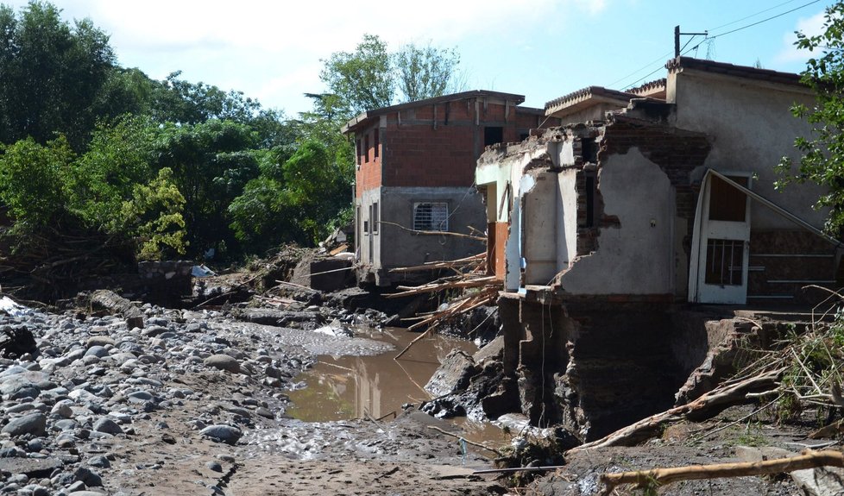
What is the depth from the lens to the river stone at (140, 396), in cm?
1106.2
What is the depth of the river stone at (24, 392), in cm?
979.7
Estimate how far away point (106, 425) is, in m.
9.148
